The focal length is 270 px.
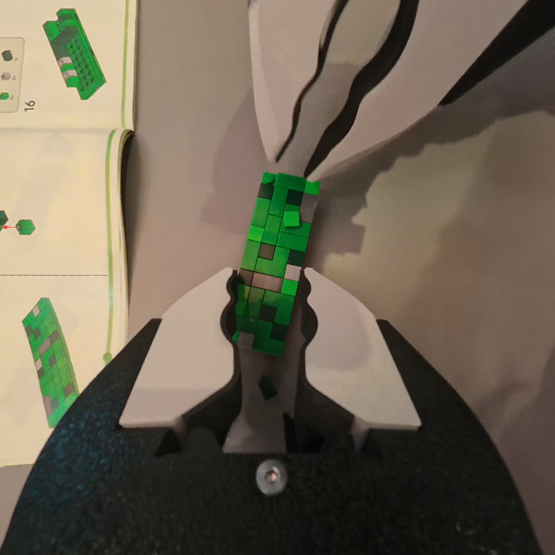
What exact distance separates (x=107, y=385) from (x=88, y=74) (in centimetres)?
20.6

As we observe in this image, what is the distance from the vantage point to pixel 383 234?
6.65 inches

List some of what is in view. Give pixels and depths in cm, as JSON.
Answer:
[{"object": "green lego strip", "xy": [274, 265], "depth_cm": 14.3}]

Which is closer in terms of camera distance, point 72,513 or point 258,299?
point 72,513

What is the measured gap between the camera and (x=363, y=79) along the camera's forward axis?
0.326 feet

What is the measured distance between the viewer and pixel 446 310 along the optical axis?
162 millimetres

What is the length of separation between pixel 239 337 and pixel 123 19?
0.225 meters

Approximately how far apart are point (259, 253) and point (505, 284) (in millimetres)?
150

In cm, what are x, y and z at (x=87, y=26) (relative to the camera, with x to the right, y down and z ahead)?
(-12.6, -16.5, 18.2)

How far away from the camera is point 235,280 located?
0.118 metres

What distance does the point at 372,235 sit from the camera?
0.168 m

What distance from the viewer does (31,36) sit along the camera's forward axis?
0.584ft

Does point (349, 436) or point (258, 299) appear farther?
point (258, 299)

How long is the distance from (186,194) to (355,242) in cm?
10.8

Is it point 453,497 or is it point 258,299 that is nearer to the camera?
point 453,497

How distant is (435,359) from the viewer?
0.156 m

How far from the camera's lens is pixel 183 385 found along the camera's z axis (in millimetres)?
68

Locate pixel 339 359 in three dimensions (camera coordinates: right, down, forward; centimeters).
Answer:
(1.8, 2.5, 7.8)
